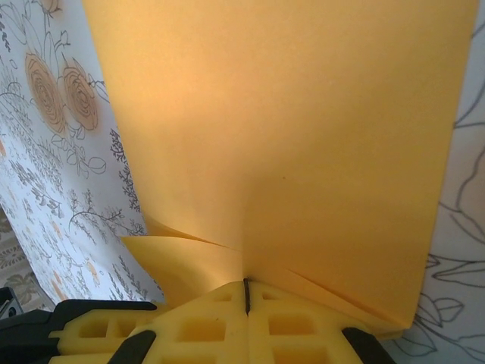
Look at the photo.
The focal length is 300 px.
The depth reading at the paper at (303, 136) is 6.1 cm.
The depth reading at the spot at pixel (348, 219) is 6.1 cm.
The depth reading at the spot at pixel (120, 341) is 10.8 cm.
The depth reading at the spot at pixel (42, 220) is 27.5 cm.
